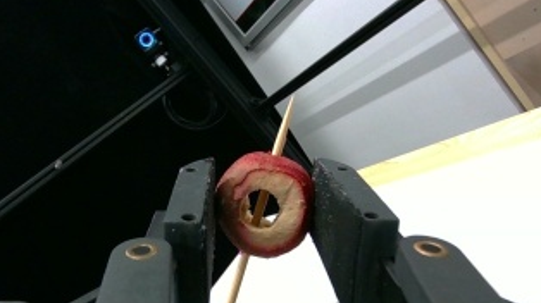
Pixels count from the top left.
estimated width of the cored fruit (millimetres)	23
